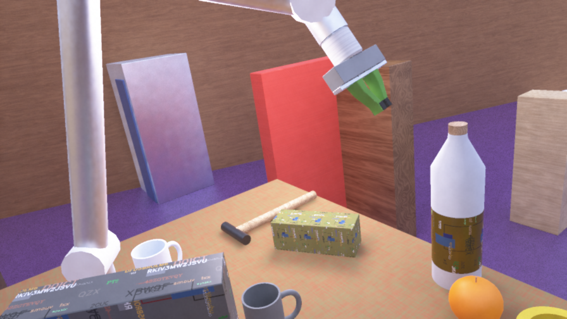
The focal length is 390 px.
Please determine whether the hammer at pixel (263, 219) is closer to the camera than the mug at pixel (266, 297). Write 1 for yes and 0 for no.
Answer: 0
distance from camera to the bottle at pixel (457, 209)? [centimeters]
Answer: 66.1 cm
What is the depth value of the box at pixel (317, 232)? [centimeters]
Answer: 87.3 cm
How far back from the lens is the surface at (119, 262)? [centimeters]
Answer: 98.1 cm
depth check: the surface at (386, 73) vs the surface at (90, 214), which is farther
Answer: The surface at (386, 73)
